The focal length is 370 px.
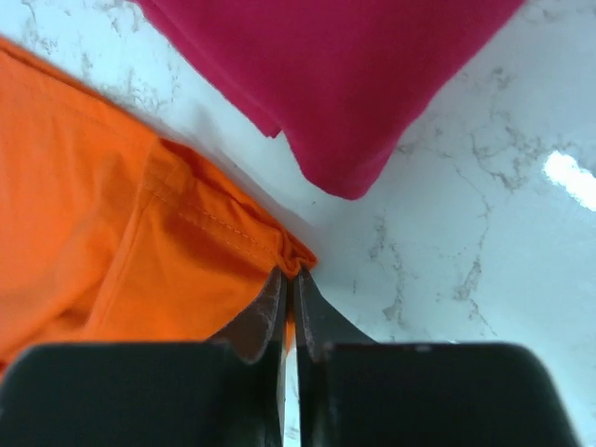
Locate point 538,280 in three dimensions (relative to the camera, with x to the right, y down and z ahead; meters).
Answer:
(0.077, 0.018, 0.114)

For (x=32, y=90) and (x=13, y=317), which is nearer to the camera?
(x=32, y=90)

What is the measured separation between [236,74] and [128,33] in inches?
3.84

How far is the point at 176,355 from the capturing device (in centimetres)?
3.3

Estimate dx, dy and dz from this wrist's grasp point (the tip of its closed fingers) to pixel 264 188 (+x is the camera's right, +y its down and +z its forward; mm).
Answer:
(-11, -36, 2)

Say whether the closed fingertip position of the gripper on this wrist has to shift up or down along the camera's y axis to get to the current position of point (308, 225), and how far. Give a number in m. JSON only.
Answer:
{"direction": "up", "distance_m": 0.020}

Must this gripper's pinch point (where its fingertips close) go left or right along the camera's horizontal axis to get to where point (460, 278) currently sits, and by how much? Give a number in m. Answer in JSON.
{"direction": "right", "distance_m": 0.059}

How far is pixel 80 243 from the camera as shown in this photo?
187mm

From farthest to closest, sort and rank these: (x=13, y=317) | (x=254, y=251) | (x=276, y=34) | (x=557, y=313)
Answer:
(x=13, y=317)
(x=254, y=251)
(x=557, y=313)
(x=276, y=34)

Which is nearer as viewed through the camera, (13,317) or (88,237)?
(88,237)

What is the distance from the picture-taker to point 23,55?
0.646 feet

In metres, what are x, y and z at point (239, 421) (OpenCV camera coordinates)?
(-0.007, 0.024, 0.044)

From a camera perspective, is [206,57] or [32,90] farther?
[32,90]

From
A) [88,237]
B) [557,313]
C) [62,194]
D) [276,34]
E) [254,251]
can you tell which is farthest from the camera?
[62,194]

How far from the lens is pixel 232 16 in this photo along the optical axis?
9.9 centimetres

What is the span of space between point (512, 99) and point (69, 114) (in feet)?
0.658

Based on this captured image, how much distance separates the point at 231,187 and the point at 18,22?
6.33 inches

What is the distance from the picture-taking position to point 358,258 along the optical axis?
14.0 centimetres

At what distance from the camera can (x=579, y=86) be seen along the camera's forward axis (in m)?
0.099

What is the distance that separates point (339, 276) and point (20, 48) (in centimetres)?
21.2

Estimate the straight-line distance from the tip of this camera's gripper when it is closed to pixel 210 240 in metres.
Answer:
0.039

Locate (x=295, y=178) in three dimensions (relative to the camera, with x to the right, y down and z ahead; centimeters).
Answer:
(0.0, -1.8, 14.4)

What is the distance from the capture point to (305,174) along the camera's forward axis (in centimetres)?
10.1

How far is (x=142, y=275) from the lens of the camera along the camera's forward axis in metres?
0.169

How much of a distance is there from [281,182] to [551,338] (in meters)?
0.108

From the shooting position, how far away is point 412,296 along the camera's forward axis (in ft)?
0.439
